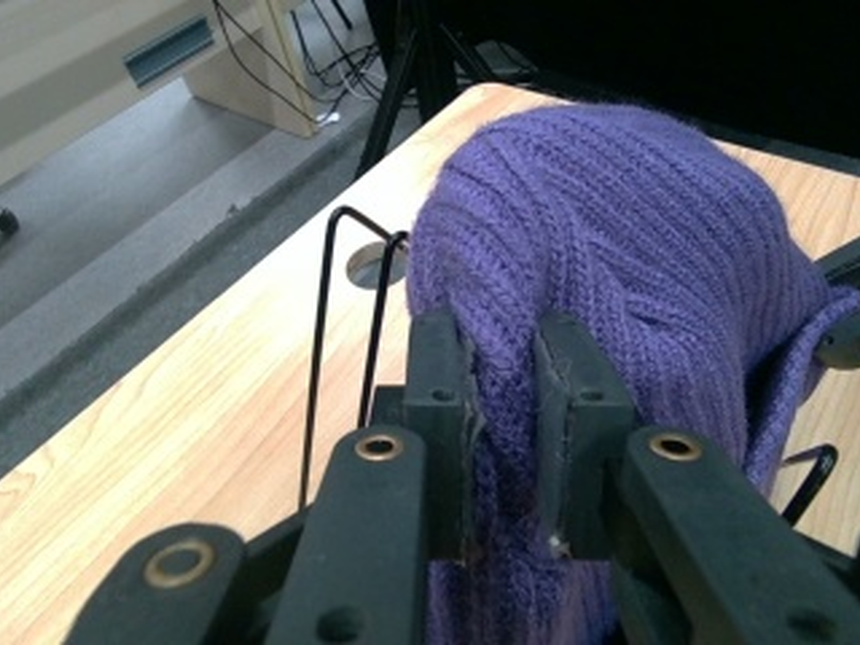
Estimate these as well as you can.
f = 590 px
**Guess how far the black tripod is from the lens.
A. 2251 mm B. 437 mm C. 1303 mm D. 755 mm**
C

